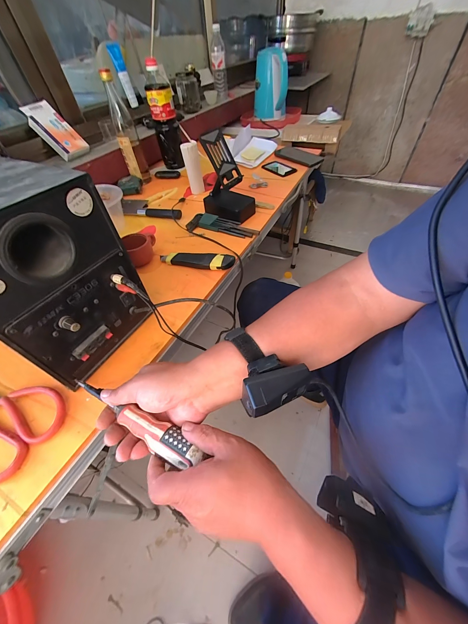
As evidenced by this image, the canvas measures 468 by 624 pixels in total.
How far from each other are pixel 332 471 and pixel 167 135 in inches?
44.84

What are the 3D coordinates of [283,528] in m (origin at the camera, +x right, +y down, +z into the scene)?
(0.042, 0.179, 0.194)

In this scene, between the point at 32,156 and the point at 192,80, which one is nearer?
the point at 32,156

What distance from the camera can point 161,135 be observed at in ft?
2.494

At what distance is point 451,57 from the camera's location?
1.058 m

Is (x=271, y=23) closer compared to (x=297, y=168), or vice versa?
(x=297, y=168)

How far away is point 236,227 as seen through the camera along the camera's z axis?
0.559 m

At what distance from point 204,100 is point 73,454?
51.80 inches

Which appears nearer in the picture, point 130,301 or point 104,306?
point 104,306

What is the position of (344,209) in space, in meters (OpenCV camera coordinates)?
(0.727, -0.664, 1.513)

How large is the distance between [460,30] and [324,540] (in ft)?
6.002

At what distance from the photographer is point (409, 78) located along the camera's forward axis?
1142 millimetres

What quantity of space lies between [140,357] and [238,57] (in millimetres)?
1703

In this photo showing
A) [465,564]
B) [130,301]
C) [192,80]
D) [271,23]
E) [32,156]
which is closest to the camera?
[465,564]

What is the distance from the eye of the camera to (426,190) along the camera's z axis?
144.8 centimetres

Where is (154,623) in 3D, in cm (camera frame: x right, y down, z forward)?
(-17.4, 69.3, 53.1)

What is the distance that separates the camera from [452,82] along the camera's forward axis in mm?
1108

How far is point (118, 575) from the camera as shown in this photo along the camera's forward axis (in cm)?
58.7

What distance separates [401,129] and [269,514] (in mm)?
1928

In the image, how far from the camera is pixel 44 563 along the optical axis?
597 millimetres

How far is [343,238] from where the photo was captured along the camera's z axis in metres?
1.341

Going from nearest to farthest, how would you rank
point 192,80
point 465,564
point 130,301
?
point 465,564 < point 130,301 < point 192,80

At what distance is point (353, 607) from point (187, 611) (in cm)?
63.1
